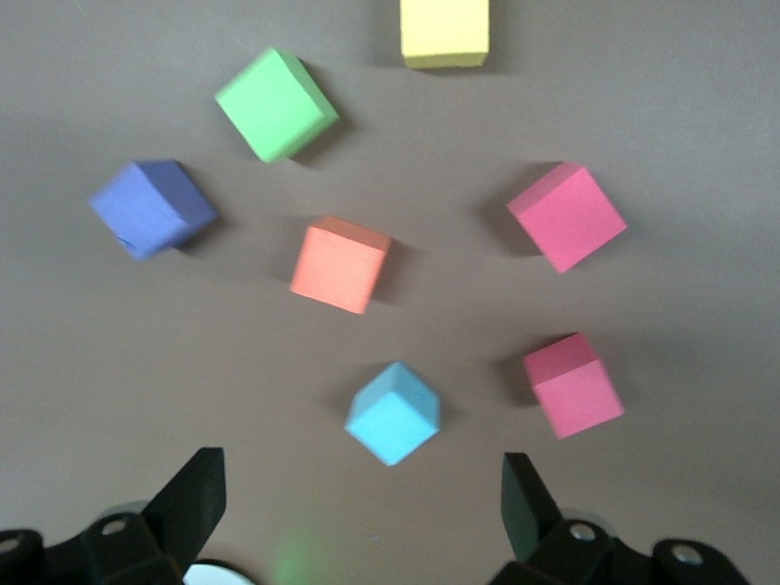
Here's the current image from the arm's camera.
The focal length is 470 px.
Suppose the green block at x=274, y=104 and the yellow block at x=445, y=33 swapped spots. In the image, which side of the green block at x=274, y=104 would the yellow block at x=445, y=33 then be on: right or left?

left

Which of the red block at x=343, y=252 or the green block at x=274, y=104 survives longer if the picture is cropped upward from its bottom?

the green block

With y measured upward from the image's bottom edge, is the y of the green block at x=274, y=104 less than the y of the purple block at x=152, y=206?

no

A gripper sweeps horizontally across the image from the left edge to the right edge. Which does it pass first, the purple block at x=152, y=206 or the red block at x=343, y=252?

the purple block

